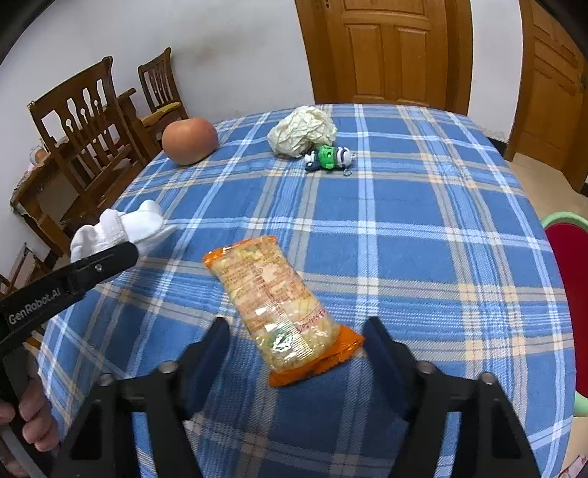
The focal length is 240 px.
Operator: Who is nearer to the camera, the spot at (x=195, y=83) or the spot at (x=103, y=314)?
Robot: the spot at (x=103, y=314)
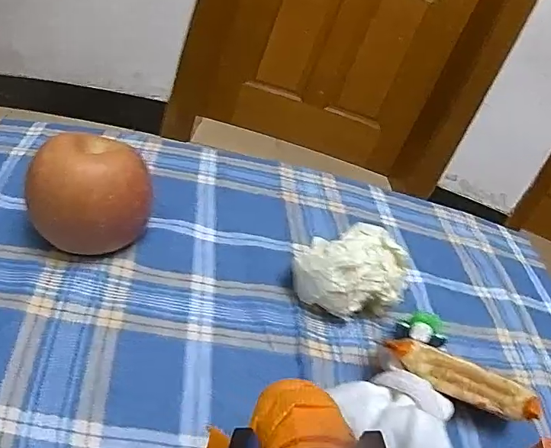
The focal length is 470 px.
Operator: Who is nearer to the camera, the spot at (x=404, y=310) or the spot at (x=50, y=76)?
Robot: the spot at (x=404, y=310)
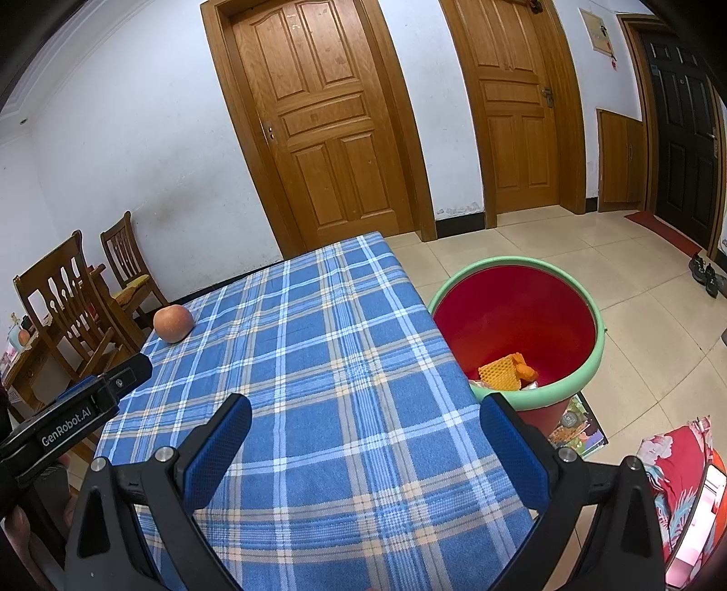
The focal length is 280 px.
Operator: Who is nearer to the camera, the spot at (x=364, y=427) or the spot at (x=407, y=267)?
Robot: the spot at (x=364, y=427)
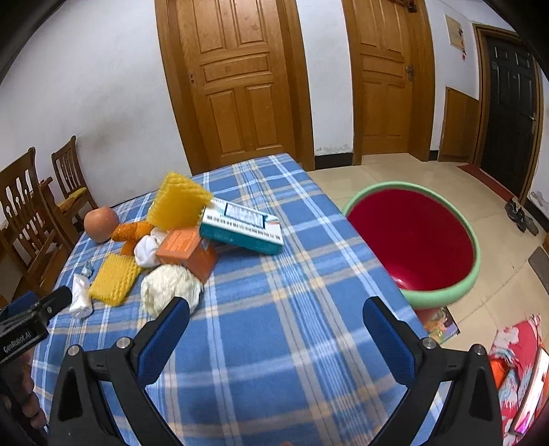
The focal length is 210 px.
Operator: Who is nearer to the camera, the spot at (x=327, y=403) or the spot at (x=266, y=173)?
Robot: the spot at (x=327, y=403)
